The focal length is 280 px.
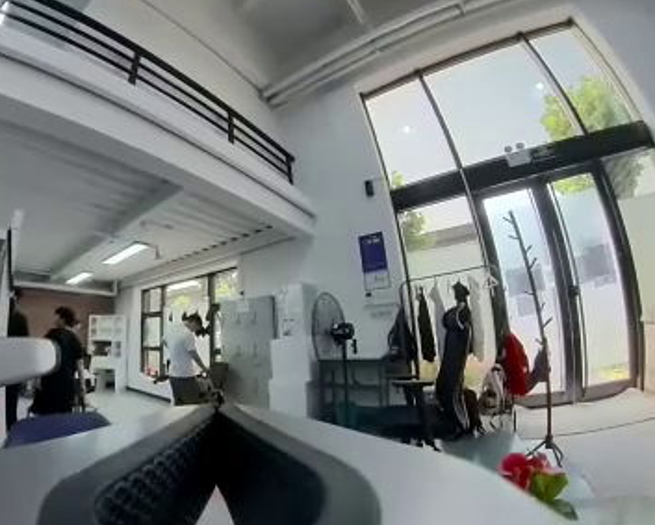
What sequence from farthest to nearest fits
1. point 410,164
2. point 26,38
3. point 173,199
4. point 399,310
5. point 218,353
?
point 218,353 → point 410,164 → point 399,310 → point 173,199 → point 26,38

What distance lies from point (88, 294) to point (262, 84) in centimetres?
544.2

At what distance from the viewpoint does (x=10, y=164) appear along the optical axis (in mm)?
1370

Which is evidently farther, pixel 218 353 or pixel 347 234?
pixel 218 353

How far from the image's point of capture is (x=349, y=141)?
4.024 metres

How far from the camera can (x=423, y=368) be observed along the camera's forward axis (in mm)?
3136

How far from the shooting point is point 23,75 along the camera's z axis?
81.4cm

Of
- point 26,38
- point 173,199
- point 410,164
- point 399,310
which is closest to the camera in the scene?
point 26,38

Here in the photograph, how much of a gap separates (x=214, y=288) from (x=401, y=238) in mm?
3294

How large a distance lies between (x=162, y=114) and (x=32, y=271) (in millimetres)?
4931

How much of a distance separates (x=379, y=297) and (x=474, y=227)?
1414 mm

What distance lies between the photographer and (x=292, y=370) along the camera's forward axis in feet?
10.411

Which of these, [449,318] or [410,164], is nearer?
[449,318]

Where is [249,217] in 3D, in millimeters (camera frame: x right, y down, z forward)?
(-1048, -626, 3768)

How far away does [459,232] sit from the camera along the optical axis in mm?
3533

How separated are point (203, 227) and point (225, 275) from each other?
4.295ft

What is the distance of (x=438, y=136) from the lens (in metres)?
3.801

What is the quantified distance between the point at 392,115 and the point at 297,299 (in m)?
3.006

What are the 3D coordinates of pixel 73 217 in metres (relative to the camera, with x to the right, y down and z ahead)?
(-3.110, -0.618, 2.525)

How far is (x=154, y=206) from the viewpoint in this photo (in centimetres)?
252.6

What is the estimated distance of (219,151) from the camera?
2297mm

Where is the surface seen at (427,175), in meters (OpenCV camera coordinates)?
(1.335, -1.107, 3.758)

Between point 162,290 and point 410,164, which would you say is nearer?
point 410,164
